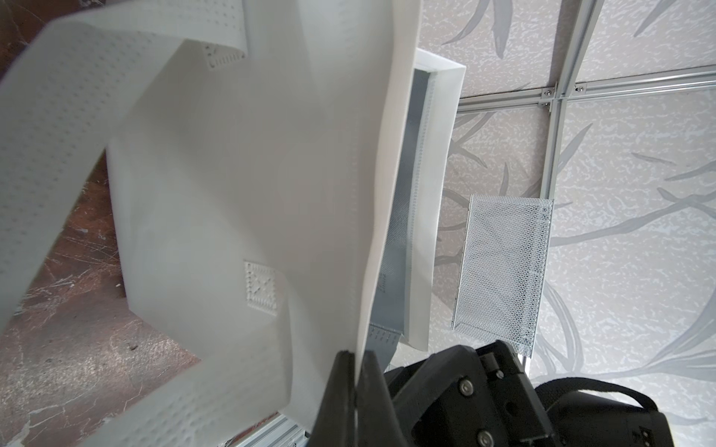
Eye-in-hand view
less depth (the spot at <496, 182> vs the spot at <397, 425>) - The spot at <397, 425>.
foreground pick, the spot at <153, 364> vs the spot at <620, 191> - The spot at <153, 364>.
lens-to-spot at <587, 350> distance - 61.1 centimeters.
